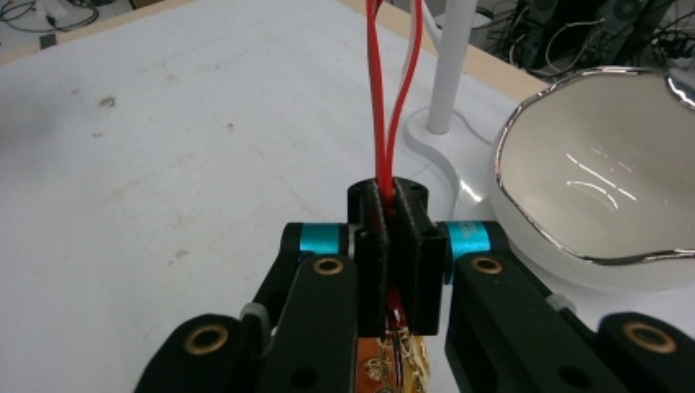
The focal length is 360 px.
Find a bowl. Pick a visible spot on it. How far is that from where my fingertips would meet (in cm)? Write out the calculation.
Where the fingertips would meet: at (375, 216), depth ≈ 11.2 cm
Bowl: at (592, 184), depth ≈ 25.5 cm
Forward = object depth - fingertip depth = 25.5 - 11.2 = 14.3 cm
Right of the fingertips ≈ 16.8 cm
Down from the fingertips ≈ -1.5 cm
Straight-line distance = √(forward² + right² + down²) = √(14.3² + 16.8² + (-1.5)²) = 22.1 cm
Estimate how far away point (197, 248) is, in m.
0.270
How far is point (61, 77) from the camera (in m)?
0.427
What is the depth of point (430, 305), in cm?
8.2
